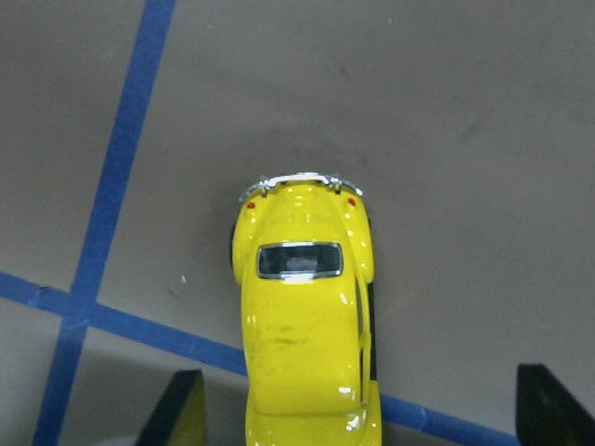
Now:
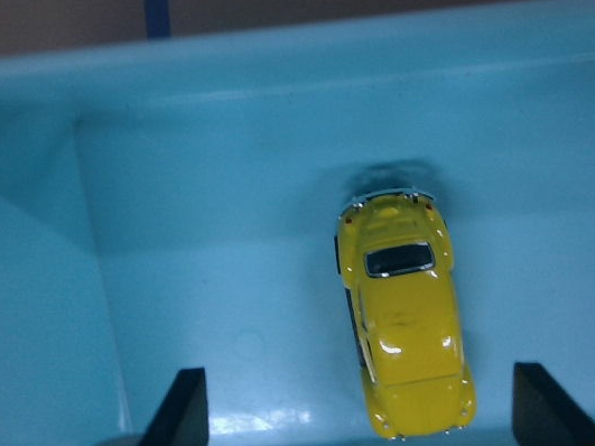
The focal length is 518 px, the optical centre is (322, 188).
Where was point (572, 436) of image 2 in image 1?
on the gripper
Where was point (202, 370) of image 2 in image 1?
on the gripper
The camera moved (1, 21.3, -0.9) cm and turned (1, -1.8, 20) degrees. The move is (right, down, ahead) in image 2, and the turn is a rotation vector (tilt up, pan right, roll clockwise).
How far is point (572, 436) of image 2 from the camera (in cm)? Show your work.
Match in image 1: it moves with the camera, so can't triangulate
Depth by eye ≈ 11.1 cm
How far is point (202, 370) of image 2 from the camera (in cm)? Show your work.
Match in image 1: it moves with the camera, so can't triangulate
Depth by eye ≈ 14.2 cm
